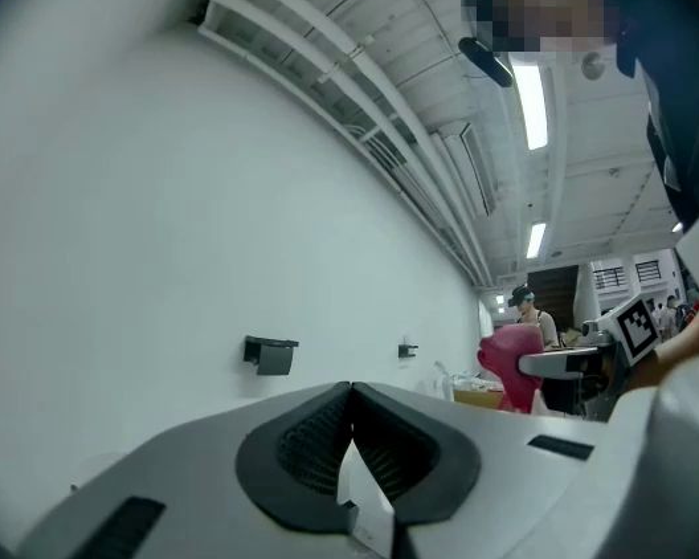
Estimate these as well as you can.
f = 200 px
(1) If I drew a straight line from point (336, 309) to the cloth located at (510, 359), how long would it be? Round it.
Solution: 83 centimeters
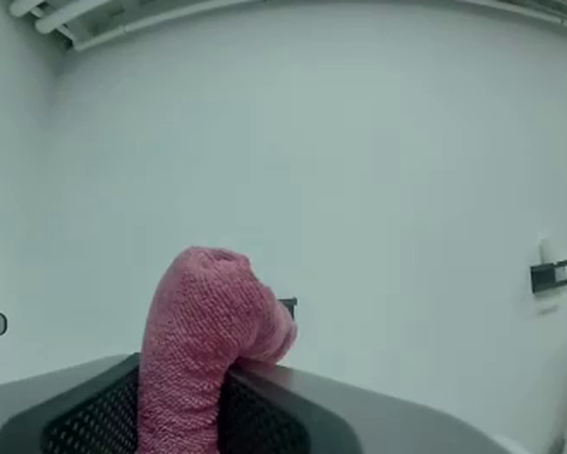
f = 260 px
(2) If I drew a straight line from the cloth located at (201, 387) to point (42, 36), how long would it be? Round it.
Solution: 187 centimeters
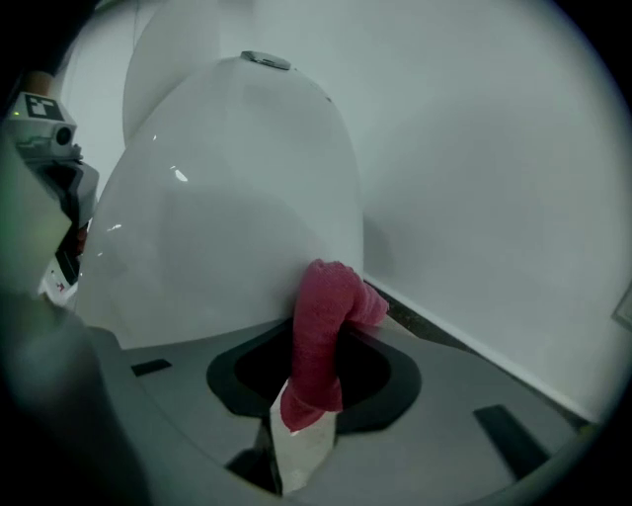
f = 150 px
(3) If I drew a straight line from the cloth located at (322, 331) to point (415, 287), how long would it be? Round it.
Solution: 35 centimeters
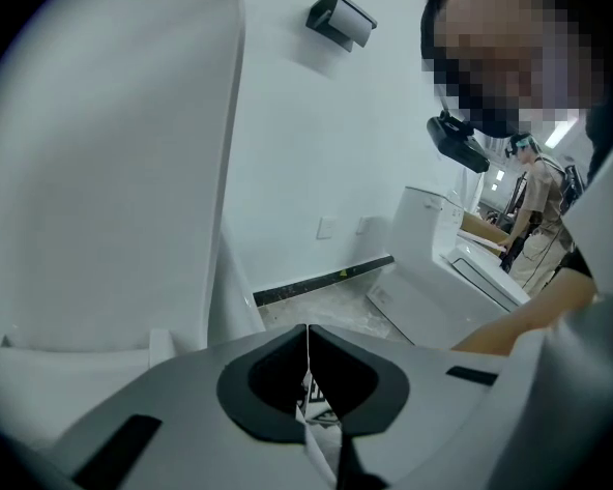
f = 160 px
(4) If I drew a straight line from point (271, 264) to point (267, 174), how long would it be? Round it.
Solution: 32 centimeters
